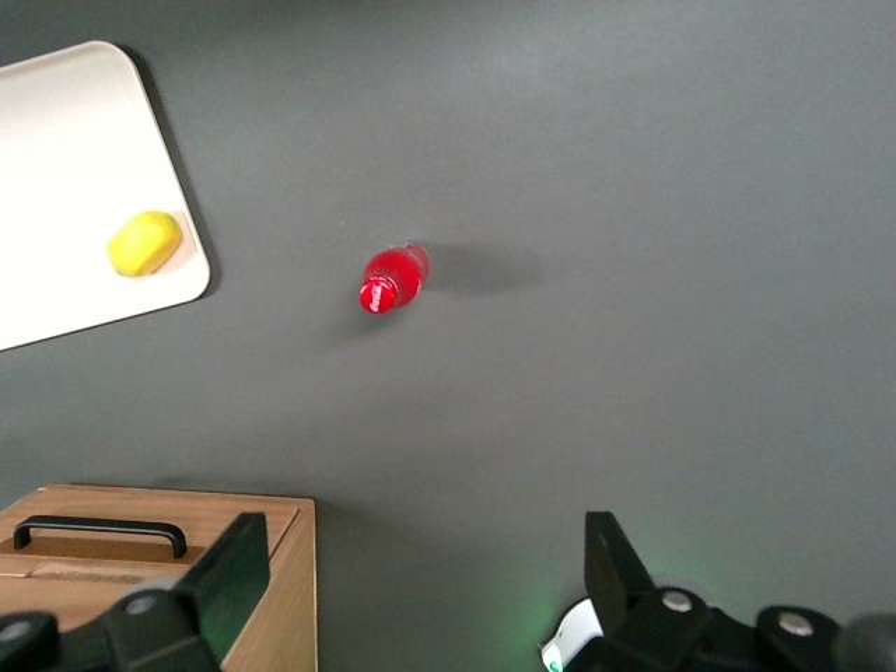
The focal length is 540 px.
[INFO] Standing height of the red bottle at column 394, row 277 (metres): 0.166
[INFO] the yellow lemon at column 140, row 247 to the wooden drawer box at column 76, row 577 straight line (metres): 0.322
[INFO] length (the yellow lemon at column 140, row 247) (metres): 0.079
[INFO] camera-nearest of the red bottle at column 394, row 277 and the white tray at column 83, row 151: red bottle
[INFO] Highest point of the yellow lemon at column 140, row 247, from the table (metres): 0.038
